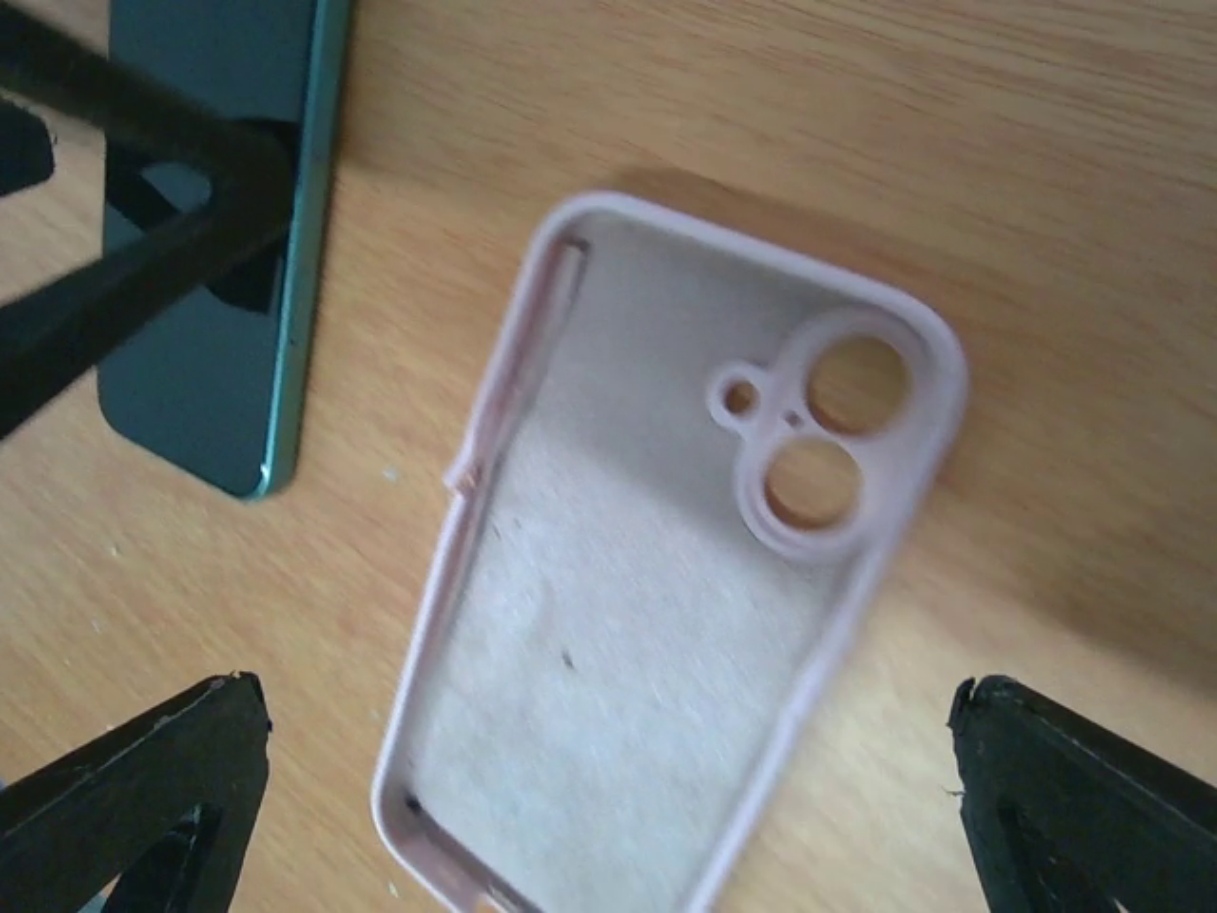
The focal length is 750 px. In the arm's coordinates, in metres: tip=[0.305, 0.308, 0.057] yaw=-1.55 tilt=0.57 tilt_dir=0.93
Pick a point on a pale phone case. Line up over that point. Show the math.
Pale phone case: pixel (632, 638)
Going straight down, the gripper lands at: (722, 612)
Gap right in the image ≈ -0.018 m
Gap up in the image ≈ -0.008 m
Image right, in the arm's axes = (cos(yaw), sin(yaw)) = (cos(-1.55), sin(-1.55)) = (0.021, -1.000)
Image up, in the arm's axes = (-sin(yaw), cos(yaw)) = (1.000, 0.021)
Move = gap right * image right + gap up * image up = -0.018 * (0.021, -1.000) + (-0.008) * (1.000, 0.021) = (-0.008, 0.018) m
Target = tip + move = (0.305, 0.308) + (-0.008, 0.018) = (0.297, 0.326) m
Length of the move = sqrt((-0.008)^2 + 0.018^2) = 0.01970 m
Lined up to begin with (within 0.02 m)? 0.01970 < 0.02, so yes
